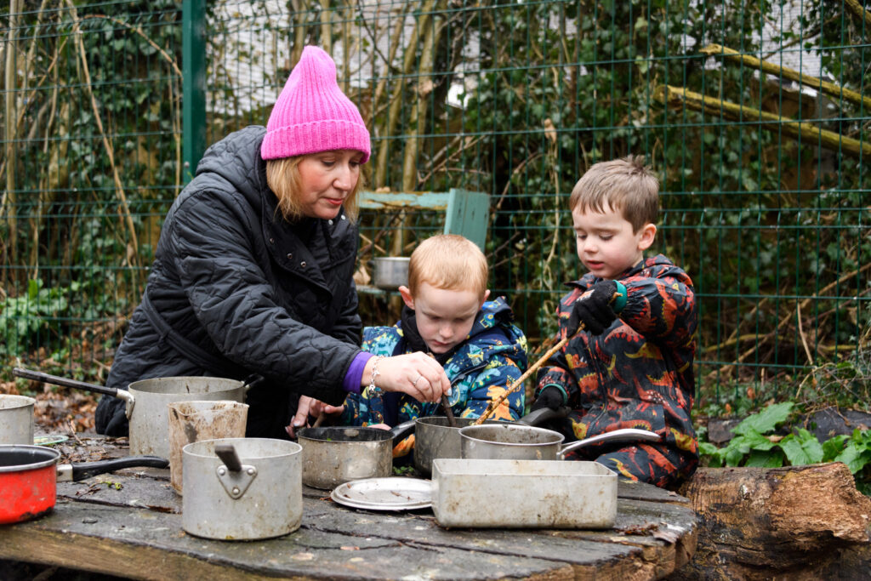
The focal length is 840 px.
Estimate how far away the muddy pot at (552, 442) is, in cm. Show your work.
Edge pixels: (461, 442), (659, 442)
True span ~ 36.5 cm
Apparent span = 659 - 461 = 198 px
Distance from the camera = focal length * true span / apparent span = 840 * 36.5 / 198 = 154.8 cm
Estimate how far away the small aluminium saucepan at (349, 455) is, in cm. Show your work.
Edge pixels: (297, 434), (414, 427)
True span ~ 22.7 cm
Apparent span = sqrt((414 - 297)**2 + (434 - 427)**2) = 117 px
Distance from the camera = focal length * true span / apparent span = 840 * 22.7 / 117 = 163.0 cm
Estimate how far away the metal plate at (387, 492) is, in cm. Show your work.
Edge pixels: (330, 494), (431, 494)
True span ~ 19.3 cm
Apparent span = 431 - 330 = 101 px
Distance from the camera = focal length * true span / apparent span = 840 * 19.3 / 101 = 160.5 cm
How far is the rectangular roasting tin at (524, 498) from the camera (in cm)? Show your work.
Edge pixels: (431, 493), (617, 493)
True span ~ 30.4 cm
Apparent span = 617 - 431 = 186 px
Distance from the camera = focal length * true span / apparent span = 840 * 30.4 / 186 = 137.3 cm
